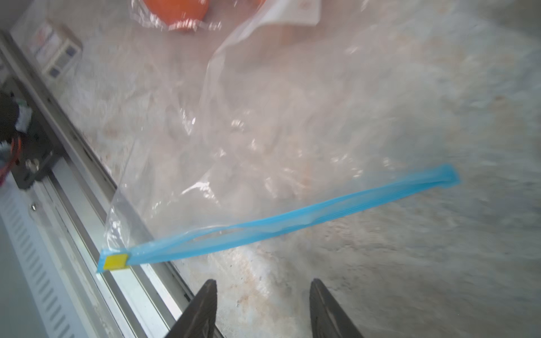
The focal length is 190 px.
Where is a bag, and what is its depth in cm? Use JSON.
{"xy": [307, 139], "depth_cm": 17.2}
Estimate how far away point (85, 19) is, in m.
0.312
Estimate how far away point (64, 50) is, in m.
0.281
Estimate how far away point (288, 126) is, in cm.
17.8
